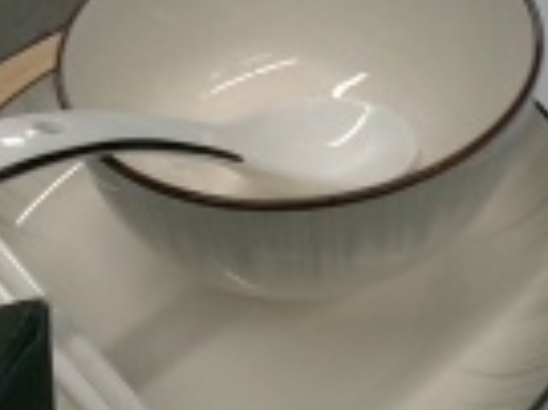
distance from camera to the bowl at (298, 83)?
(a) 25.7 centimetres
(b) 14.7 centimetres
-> a
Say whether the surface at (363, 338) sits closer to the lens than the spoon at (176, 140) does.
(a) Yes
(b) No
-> b
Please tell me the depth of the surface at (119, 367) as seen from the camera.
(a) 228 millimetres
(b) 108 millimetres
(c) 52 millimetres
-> a
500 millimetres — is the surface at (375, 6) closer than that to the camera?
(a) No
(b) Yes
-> b
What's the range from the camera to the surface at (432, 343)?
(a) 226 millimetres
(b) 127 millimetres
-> a
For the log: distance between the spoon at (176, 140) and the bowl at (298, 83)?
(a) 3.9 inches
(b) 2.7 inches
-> b
